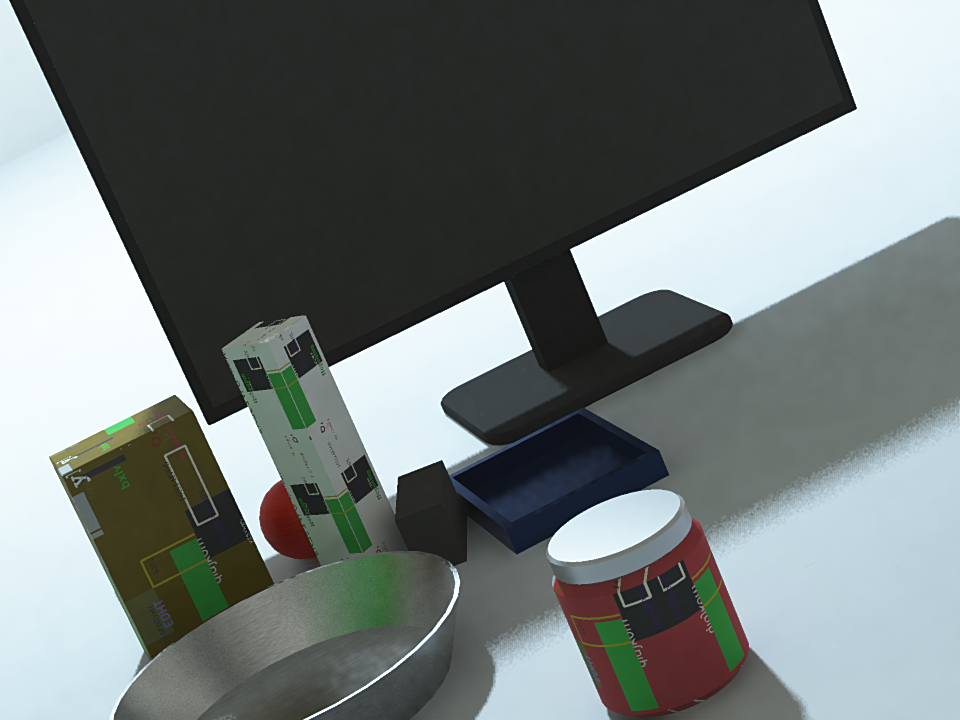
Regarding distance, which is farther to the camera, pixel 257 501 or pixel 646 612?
pixel 257 501

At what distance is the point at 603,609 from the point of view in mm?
1277

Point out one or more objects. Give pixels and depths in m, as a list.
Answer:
- jar (646, 604): 1.272 m
- box (313, 440): 1.598 m

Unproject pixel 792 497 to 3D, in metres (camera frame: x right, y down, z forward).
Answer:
(0.200, 0.088, 1.506)

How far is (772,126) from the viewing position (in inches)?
75.21

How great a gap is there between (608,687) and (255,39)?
0.68 metres

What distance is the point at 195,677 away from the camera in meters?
1.56

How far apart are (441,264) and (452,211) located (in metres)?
0.04

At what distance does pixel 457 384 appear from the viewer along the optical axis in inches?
78.88

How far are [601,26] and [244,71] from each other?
0.941 feet

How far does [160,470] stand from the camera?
1.63 m

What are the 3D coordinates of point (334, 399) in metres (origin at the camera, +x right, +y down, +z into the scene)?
(-0.100, 0.027, 1.615)

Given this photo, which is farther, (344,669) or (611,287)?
(611,287)

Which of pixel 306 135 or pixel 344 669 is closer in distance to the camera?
pixel 344 669

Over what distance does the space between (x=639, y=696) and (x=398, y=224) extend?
2.073 ft

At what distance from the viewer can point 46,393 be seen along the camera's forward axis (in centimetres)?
255.1

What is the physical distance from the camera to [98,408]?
7.888ft

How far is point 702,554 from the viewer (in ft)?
4.23
